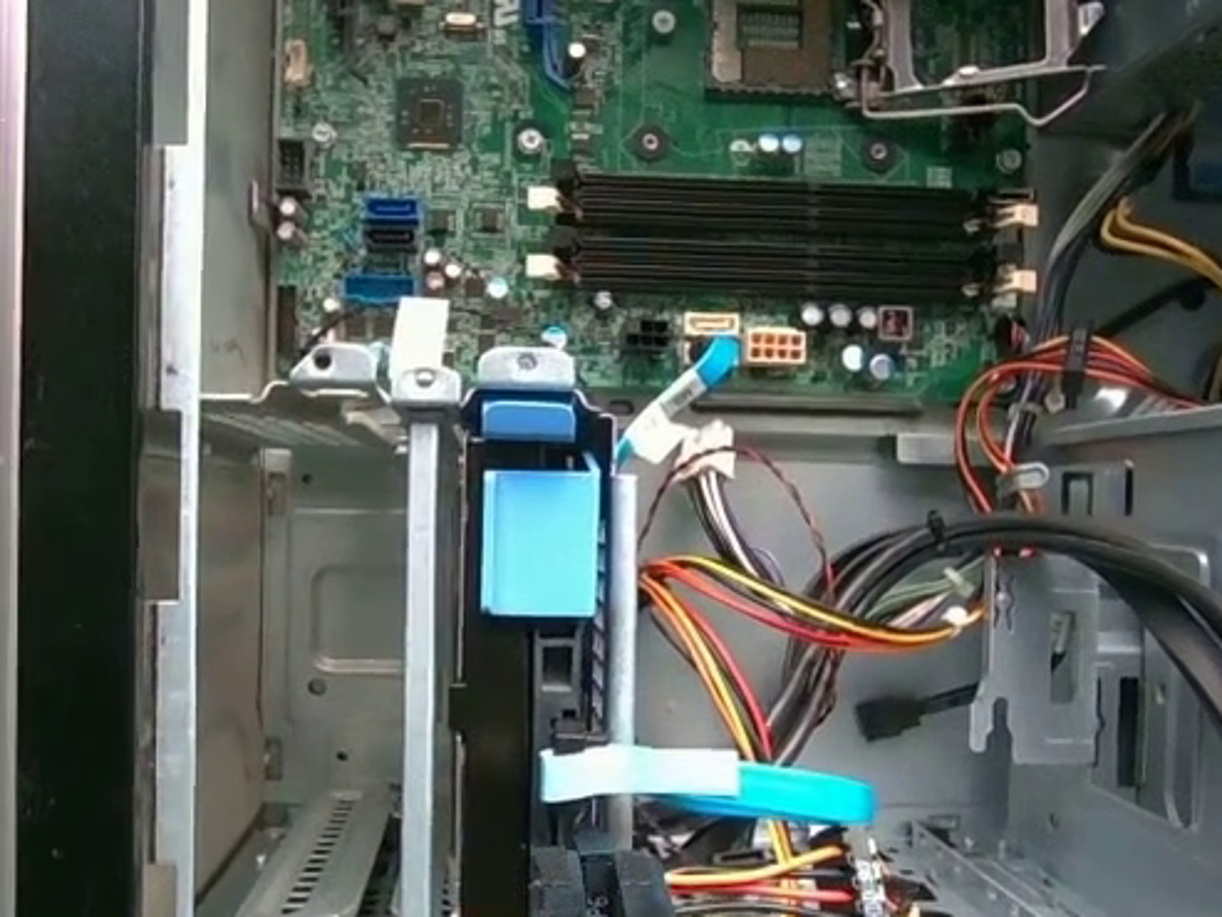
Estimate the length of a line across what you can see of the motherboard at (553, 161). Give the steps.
Actual span ≈ 24.2 cm
Endpoints: (278, 161), (1022, 161)
Apparent span = 1022 - 278 = 744 px
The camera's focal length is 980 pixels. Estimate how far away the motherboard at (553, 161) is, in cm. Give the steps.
Depth = focal length * actual span / apparent span = 980 * 24.2 / 744 = 31.9 cm
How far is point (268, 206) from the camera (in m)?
0.31
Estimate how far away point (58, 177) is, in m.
0.16
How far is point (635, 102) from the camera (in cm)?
31.8
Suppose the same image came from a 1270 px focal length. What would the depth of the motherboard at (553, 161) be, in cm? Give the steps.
Depth = focal length * actual span / apparent span = 1270 * 24.2 / 744 = 41.3 cm
